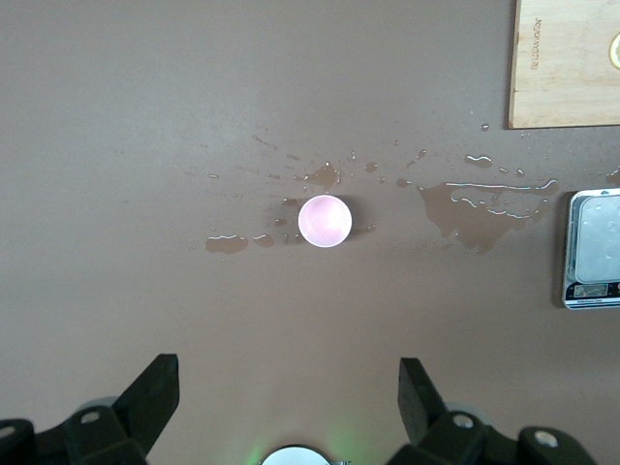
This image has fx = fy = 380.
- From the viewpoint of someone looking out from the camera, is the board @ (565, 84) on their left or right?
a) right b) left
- a) right
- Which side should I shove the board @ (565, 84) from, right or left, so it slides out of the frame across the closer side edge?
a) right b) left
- b) left
